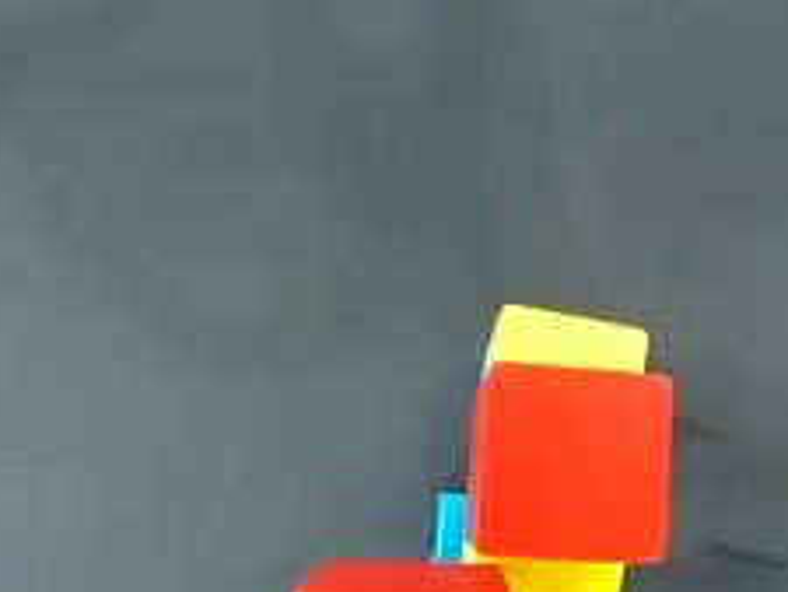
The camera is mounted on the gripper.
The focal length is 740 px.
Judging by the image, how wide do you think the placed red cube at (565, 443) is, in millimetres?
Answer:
Approximately 31 millimetres.
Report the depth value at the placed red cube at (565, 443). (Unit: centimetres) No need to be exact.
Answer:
The depth is 11 centimetres.
